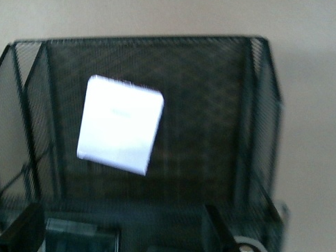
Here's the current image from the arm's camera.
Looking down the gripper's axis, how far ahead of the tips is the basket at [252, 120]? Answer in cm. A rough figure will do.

About 11 centimeters along the axis.

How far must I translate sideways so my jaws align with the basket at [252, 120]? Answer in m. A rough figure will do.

Around 0.12 meters right.

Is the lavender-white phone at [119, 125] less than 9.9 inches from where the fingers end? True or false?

true

